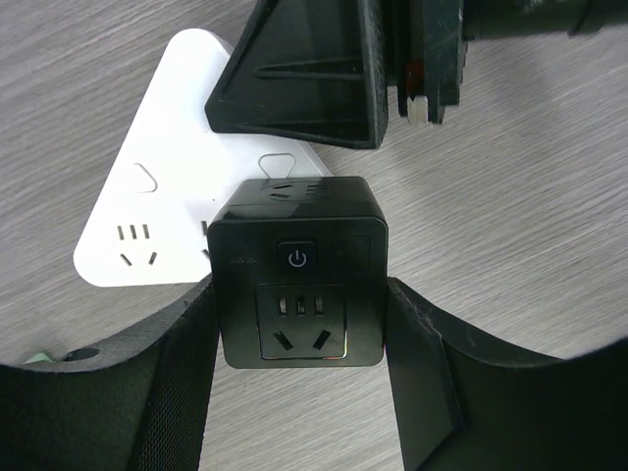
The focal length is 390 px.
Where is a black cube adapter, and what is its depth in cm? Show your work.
Position in the image: (297, 244)
Edges: (212, 274), (385, 271)
Span in the image = √((385 - 212)² + (274 - 271)²) = 173 px
True span ≈ 5.6 cm
Depth = focal length · true span / span in the image = 390 · 5.6 / 173 = 12.6 cm
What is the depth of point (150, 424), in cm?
7.6
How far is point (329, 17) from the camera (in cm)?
12.2
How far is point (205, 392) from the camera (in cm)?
11.9
